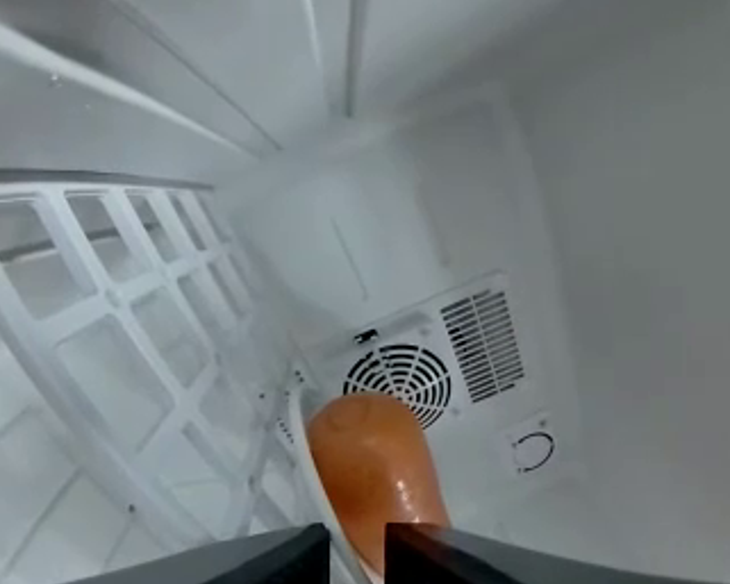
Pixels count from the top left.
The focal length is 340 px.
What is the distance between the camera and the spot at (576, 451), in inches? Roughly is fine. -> 11
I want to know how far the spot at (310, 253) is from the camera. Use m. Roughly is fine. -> 0.22
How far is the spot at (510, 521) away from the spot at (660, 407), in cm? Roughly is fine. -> 19
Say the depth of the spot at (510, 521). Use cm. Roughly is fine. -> 27
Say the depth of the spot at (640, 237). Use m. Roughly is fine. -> 0.14
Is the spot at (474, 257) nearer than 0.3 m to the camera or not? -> Yes.
